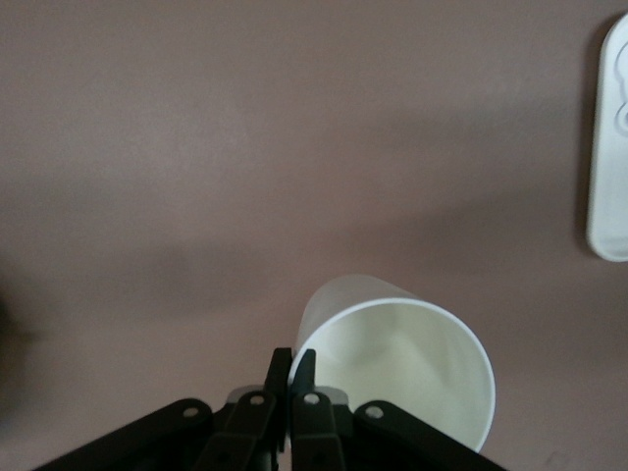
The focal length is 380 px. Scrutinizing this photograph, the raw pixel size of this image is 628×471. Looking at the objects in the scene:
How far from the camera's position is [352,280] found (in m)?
0.23

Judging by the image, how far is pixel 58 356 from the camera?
396 millimetres

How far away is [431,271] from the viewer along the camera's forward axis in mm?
376

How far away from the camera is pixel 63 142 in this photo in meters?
0.34

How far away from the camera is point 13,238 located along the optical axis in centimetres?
36.3

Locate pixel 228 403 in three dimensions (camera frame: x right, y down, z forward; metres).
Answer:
(-0.029, 0.054, 0.124)

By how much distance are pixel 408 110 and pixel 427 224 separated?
106mm

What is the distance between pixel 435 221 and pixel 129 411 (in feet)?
1.26

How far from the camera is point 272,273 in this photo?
375mm

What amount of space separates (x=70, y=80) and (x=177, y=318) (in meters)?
0.24

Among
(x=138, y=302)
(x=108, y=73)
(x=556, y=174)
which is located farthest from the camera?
(x=138, y=302)

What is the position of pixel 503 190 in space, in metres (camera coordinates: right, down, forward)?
(0.176, -0.046, 0.356)

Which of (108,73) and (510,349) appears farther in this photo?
(510,349)

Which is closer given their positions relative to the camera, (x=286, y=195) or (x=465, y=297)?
(x=286, y=195)

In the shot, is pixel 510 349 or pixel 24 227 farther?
pixel 510 349

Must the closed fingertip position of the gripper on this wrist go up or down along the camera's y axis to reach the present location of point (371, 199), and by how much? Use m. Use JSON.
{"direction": "up", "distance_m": 0.100}

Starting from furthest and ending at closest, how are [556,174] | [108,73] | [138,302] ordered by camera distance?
[138,302]
[556,174]
[108,73]

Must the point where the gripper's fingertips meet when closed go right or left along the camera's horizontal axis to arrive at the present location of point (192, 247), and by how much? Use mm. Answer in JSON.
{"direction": "left", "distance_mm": 110}

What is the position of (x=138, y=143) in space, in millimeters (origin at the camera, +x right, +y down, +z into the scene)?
(-161, -87, 342)

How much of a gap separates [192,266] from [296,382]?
266mm

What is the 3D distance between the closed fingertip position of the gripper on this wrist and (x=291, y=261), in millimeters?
212

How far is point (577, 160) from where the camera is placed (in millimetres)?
350

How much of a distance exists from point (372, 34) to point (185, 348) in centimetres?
34.9

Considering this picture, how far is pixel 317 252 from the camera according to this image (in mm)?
370

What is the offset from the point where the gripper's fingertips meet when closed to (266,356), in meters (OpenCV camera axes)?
(-0.043, 0.060, 0.234)

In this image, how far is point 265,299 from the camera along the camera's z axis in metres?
0.38

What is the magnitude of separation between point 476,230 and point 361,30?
20.9cm
